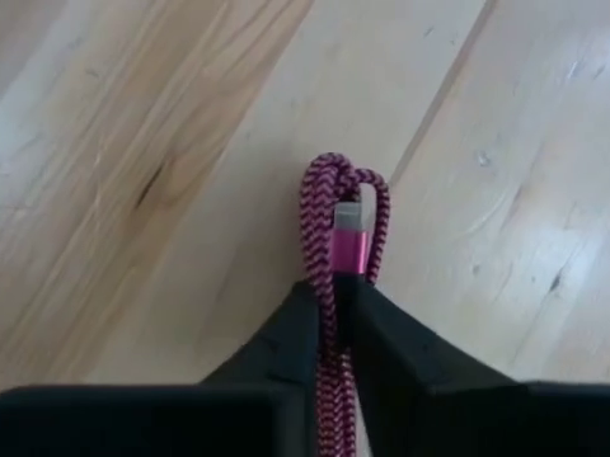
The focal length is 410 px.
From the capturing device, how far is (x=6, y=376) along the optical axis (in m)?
0.079

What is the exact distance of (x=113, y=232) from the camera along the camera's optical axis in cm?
8.3

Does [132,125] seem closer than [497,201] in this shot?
Yes

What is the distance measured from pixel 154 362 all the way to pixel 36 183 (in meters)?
0.044

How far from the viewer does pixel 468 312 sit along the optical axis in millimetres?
119

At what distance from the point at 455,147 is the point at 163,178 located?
77mm

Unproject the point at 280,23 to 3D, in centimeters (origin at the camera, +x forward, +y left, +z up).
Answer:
(9.3, 0.6, 4.6)

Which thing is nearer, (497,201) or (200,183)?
(200,183)

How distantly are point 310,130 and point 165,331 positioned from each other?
5.6cm

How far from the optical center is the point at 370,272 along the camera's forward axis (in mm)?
105

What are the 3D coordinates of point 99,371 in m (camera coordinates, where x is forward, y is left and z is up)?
(0.085, 0.043, -0.030)

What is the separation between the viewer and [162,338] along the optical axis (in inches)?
3.48

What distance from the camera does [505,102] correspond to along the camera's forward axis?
0.119 m

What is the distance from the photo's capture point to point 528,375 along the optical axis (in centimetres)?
13.0

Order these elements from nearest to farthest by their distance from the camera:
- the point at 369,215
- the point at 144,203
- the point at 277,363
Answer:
the point at 277,363 < the point at 144,203 < the point at 369,215

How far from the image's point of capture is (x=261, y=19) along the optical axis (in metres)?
0.092

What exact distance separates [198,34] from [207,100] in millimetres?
13
